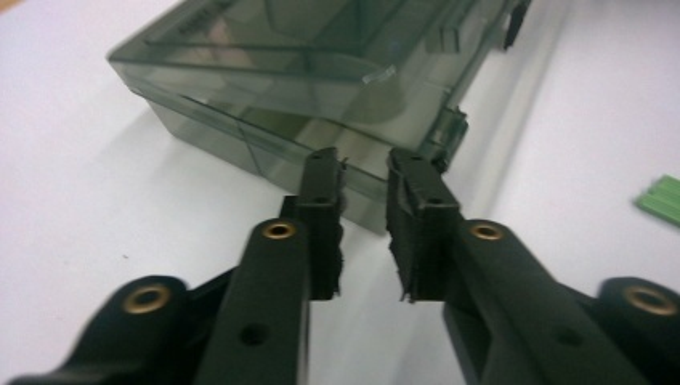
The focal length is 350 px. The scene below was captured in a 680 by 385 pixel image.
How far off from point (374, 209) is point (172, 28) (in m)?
0.12

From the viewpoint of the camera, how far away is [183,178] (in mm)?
165

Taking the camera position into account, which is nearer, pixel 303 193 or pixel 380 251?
pixel 303 193

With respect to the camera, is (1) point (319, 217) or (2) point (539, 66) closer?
(1) point (319, 217)

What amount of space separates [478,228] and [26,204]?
0.640ft

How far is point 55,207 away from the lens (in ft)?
0.52

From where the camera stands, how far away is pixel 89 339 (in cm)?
5.2

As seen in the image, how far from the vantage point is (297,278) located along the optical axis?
0.200ft

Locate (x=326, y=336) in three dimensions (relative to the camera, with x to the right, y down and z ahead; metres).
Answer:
(-0.004, 0.051, 0.123)

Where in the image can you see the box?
[307,72]

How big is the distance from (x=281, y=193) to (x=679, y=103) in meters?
0.20

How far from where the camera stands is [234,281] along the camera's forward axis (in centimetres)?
6.0

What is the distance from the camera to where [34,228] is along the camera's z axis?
0.502 feet

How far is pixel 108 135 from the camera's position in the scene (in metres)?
0.18

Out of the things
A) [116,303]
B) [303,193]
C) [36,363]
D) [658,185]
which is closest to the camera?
[116,303]

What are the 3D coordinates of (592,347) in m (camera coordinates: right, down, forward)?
(0.036, 0.022, 0.049)

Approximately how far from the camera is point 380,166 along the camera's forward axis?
0.16 metres

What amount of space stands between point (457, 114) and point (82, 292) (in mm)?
160
